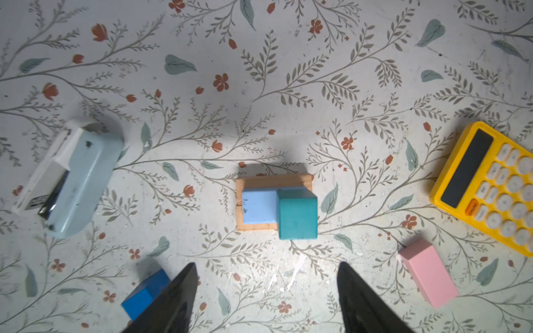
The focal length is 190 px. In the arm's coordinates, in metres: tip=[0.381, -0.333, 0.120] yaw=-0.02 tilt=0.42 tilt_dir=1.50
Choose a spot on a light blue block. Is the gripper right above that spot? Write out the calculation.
Light blue block: at (259, 199)
Where the gripper would land: (263, 221)
Gap right in the image ≈ -0.003 m
Gap up in the image ≈ 0.020 m
Image right, in the arm's axes = (cos(yaw), sin(yaw)) = (cos(-0.02), sin(-0.02)) = (1.000, -0.020)
Image up, in the arm's axes = (-sin(yaw), cos(yaw)) = (0.020, 1.000)
Move = gap right · image right + gap up · image up = -0.003 · (1.000, -0.020) + 0.020 · (0.020, 1.000) = (-0.003, 0.020) m
New position = tip + move = (0.381, -0.333) + (-0.003, 0.020) = (0.378, -0.313) m
Length of the move = √((-0.003)² + 0.020²) = 0.02022 m
Lined up (within 0.02 m)? 0.02022 ≥ 0.02, so no
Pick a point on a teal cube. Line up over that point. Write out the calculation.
Teal cube: at (297, 201)
Where the gripper would land: (263, 221)
Gap right in the image ≈ 0.025 m
Gap up in the image ≈ 0.023 m
Image right, in the arm's axes = (cos(yaw), sin(yaw)) = (cos(-0.02), sin(-0.02)) = (1.000, -0.020)
Image up, in the arm's axes = (-sin(yaw), cos(yaw)) = (0.020, 1.000)
Move = gap right · image right + gap up · image up = 0.025 · (1.000, -0.020) + 0.023 · (0.020, 1.000) = (0.025, 0.022) m
New position = tip + move = (0.381, -0.333) + (0.025, 0.022) = (0.406, -0.311) m
Length of the move = √(0.025² + 0.022²) = 0.033 m
Lined up before moving (within 0.02 m)? 0.033 ≥ 0.02, so no
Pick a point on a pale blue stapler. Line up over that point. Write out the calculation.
Pale blue stapler: at (63, 190)
Where the gripper would land: (263, 221)
Gap right in the image ≈ -0.179 m
Gap up in the image ≈ 0.029 m
Image right, in the arm's axes = (cos(yaw), sin(yaw)) = (cos(-0.02), sin(-0.02)) = (1.000, -0.020)
Image up, in the arm's axes = (-sin(yaw), cos(yaw)) = (0.020, 1.000)
Move = gap right · image right + gap up · image up = -0.179 · (1.000, -0.020) + 0.029 · (0.020, 1.000) = (-0.178, 0.033) m
New position = tip + move = (0.381, -0.333) + (-0.178, 0.033) = (0.203, -0.300) m
Length of the move = √((-0.178)² + 0.033²) = 0.181 m
Lined up before moving (within 0.02 m)? 0.181 ≥ 0.02, so no
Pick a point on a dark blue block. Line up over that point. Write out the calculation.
Dark blue block: at (148, 289)
Where the gripper would land: (263, 221)
Gap right in the image ≈ -0.110 m
Gap up in the image ≈ -0.061 m
Image right, in the arm's axes = (cos(yaw), sin(yaw)) = (cos(-0.02), sin(-0.02)) = (1.000, -0.020)
Image up, in the arm's axes = (-sin(yaw), cos(yaw)) = (0.020, 1.000)
Move = gap right · image right + gap up · image up = -0.110 · (1.000, -0.020) + (-0.061) · (0.020, 1.000) = (-0.111, -0.059) m
New position = tip + move = (0.381, -0.333) + (-0.111, -0.059) = (0.270, -0.392) m
Length of the move = √((-0.111)² + (-0.059)²) = 0.126 m
Lined up before moving (within 0.02 m)? 0.126 ≥ 0.02, so no
